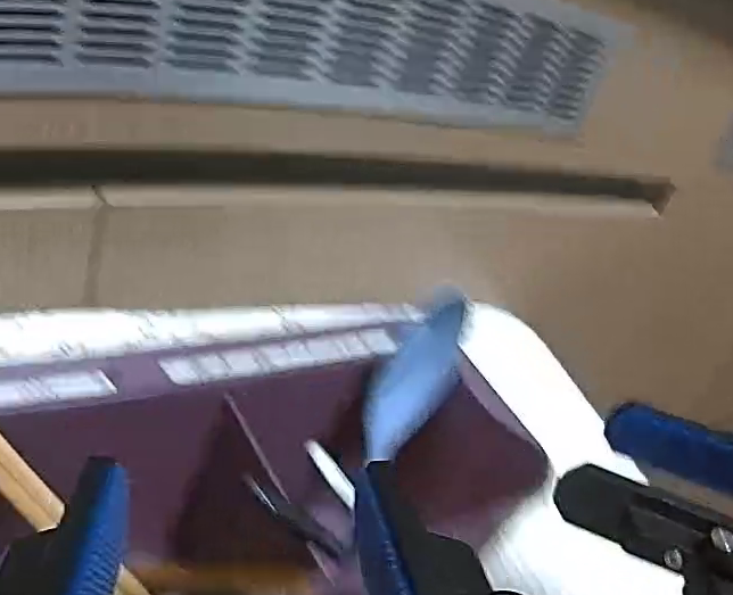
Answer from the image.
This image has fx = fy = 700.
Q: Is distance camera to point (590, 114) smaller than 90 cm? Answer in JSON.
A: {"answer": true}
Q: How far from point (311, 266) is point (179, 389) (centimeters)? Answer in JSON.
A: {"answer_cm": 18.5}
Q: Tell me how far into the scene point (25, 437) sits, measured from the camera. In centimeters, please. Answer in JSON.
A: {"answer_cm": 18.7}
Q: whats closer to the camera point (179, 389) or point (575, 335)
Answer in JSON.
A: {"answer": "point (179, 389)"}
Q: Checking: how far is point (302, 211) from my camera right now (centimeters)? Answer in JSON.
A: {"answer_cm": 36.1}
